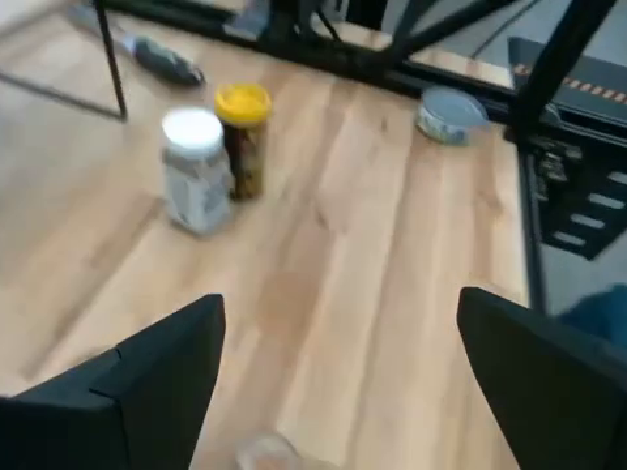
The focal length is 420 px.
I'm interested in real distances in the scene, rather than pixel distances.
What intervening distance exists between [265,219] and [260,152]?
2.74 inches

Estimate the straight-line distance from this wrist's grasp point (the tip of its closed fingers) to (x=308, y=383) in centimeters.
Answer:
23.6

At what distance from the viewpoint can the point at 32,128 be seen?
17.71 inches

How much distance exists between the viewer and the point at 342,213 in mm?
452

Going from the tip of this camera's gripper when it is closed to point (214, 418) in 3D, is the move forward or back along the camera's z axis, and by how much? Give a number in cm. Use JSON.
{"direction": "forward", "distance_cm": 18.7}

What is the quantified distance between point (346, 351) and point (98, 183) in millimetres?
293

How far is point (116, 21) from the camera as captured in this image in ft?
2.074

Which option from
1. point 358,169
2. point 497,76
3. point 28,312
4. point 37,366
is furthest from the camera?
point 497,76

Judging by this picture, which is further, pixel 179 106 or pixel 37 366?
pixel 179 106

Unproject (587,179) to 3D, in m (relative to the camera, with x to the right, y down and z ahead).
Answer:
(0.407, -0.083, 0.638)

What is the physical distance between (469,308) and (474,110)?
548 millimetres

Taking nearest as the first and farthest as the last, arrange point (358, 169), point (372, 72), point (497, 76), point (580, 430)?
point (580, 430) → point (358, 169) → point (372, 72) → point (497, 76)

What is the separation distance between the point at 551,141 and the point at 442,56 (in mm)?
239

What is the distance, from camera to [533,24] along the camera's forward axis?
2970mm

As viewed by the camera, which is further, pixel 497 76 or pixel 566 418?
pixel 497 76

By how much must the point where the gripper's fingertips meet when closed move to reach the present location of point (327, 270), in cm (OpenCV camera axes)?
(0.6, 1.4, 28.9)

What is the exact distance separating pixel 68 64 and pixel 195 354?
1.933 ft

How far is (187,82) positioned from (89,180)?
0.187 meters

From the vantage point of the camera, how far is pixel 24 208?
14.99 inches

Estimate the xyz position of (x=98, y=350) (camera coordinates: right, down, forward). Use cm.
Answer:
(-16.2, 8.7, 31.1)

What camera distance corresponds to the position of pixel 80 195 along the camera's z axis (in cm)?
40.3

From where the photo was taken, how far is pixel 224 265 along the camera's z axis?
381 mm

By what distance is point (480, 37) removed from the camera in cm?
267.3

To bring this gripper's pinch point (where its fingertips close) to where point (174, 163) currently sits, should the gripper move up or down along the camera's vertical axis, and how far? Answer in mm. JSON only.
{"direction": "up", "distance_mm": 77}

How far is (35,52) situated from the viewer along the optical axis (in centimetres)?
54.3

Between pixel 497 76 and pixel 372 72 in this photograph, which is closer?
pixel 372 72

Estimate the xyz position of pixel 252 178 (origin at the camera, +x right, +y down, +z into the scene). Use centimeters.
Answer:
(-6.0, -5.6, 41.4)
